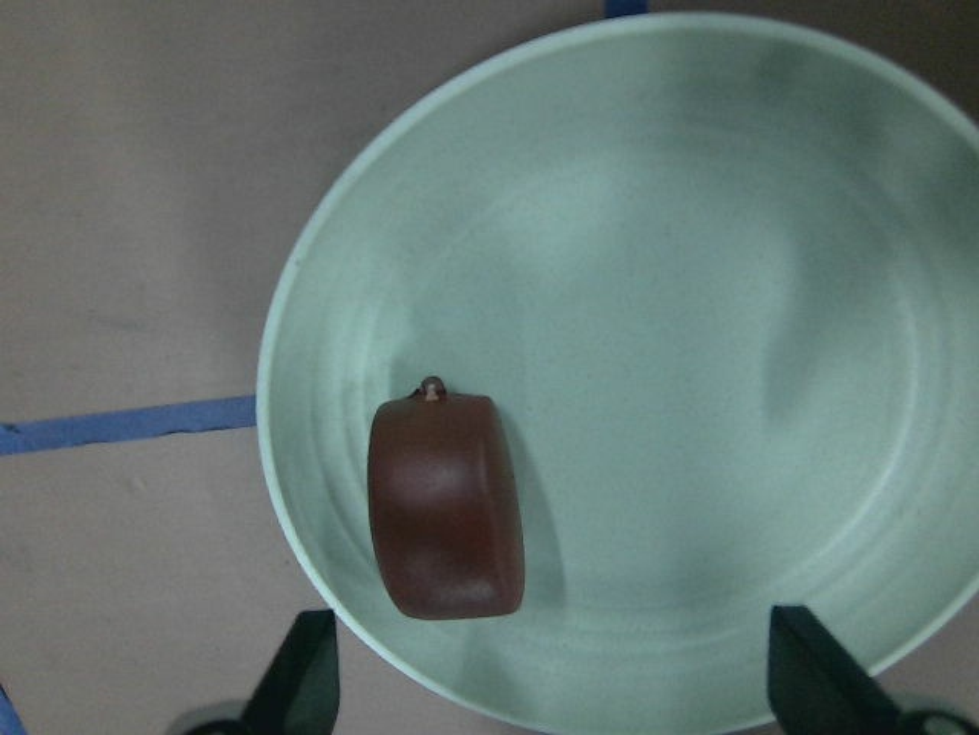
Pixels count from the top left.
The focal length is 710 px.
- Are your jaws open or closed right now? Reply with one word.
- Open
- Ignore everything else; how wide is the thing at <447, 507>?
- 3.7 cm.
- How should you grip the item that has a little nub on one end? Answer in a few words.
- Gently, across its narrower width.
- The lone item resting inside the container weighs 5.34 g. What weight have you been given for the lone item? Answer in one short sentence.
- It weighs 5.34 g.
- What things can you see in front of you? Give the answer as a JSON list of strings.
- ["pale green round dish", "glossy brown object with a small nub", "blue tape", "brownish work surface", "dark gripper fingers"]
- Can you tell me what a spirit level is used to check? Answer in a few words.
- Whether a surface is level or plumb.
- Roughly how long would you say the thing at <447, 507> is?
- 6.3 cm.
